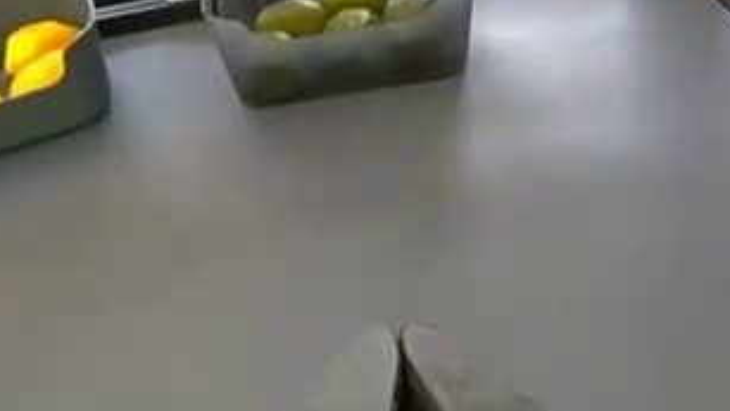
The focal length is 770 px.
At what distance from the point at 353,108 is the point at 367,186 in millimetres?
88

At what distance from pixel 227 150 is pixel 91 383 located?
0.198 metres

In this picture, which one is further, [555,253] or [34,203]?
[34,203]

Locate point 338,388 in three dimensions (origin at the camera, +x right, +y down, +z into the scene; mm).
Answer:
(-3, 19, 81)

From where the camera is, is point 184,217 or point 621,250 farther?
point 184,217

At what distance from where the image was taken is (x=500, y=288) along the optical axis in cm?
43.2

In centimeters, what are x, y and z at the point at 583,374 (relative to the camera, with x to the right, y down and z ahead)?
(10.8, 8.4, 38.7)

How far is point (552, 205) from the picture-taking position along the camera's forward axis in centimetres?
47.4

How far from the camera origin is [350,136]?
544mm

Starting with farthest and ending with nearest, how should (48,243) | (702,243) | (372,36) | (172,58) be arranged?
1. (172,58)
2. (372,36)
3. (48,243)
4. (702,243)

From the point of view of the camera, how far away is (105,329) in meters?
0.441

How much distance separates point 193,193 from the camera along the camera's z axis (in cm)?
51.9

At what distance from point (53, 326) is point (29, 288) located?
4.0 cm

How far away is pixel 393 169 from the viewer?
514mm

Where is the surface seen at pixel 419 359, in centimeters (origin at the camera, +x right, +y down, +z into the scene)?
(0.6, 1.8, 9.1)

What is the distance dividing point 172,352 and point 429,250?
0.159 m

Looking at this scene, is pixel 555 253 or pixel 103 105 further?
pixel 103 105

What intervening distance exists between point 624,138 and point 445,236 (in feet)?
0.474

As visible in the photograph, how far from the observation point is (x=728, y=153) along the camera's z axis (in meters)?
0.492

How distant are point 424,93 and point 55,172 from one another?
27.5cm

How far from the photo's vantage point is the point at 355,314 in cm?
42.9

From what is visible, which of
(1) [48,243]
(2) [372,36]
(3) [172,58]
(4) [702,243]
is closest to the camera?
(4) [702,243]

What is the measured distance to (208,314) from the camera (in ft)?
1.445
